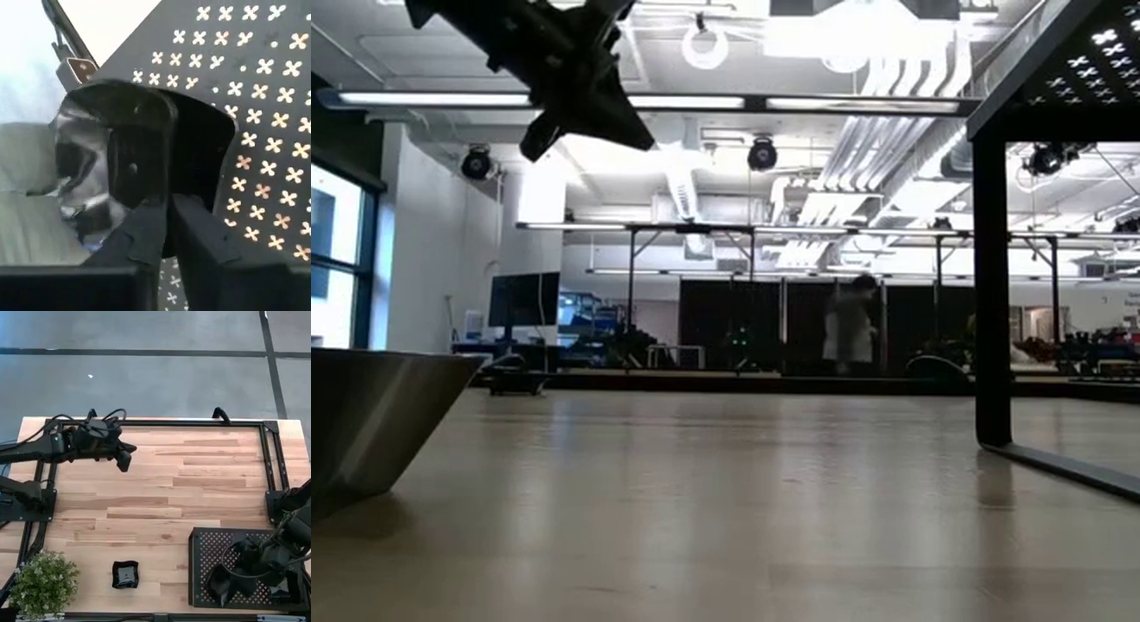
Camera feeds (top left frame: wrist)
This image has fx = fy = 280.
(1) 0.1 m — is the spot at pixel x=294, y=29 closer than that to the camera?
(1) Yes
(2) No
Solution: 2
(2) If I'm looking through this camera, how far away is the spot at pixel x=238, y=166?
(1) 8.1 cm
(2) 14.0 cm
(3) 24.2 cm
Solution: 2
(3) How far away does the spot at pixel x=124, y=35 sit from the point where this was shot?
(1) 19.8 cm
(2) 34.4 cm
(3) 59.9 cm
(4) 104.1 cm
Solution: 2
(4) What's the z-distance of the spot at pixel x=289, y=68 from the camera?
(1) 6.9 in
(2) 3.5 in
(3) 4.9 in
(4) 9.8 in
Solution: 3
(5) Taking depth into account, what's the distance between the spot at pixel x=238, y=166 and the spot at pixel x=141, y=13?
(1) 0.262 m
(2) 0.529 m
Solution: 1
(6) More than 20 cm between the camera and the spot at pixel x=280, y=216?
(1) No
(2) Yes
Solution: 1
